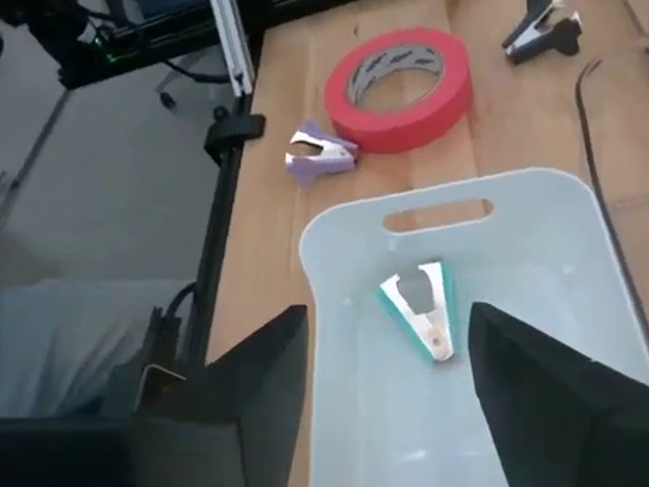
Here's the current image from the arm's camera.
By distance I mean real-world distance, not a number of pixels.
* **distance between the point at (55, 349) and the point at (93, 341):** 1.6 inches.
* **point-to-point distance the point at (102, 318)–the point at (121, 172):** 55.9 inches.
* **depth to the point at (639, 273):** 9.5 inches.
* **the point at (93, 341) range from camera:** 21.2 inches.
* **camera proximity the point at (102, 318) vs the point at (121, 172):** The point at (102, 318).
